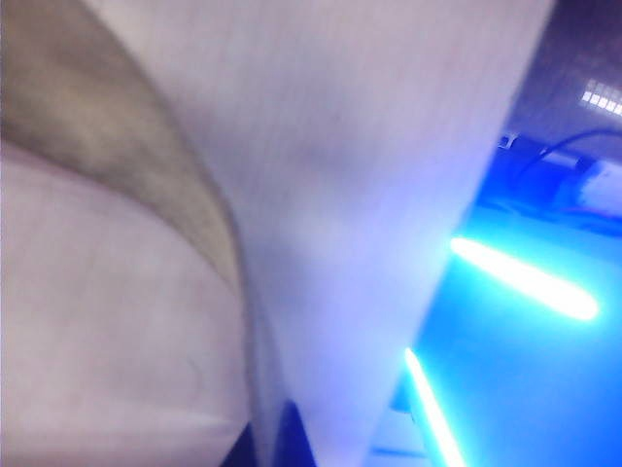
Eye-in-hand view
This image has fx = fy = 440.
The image puts the spot at x=457, y=51 at a depth of 0.09 metres.
Relative to the camera, the spot at x=100, y=398 sits at a depth of 0.10 metres.
Along the camera's viewing axis, the spot at x=232, y=226 is 0.09 metres out.
The 3D distance between the spot at x=137, y=186 and the spot at x=509, y=95 comes to 0.08 metres.
The camera's distance to the spot at x=137, y=186 comes out to 0.08 metres.
The distance of the spot at x=540, y=21 from the spot at x=232, y=226 is about 0.07 metres.
The range from the camera to the spot at x=509, y=95 is 0.09 metres.
The spot at x=540, y=21 is at a depth of 0.09 metres.
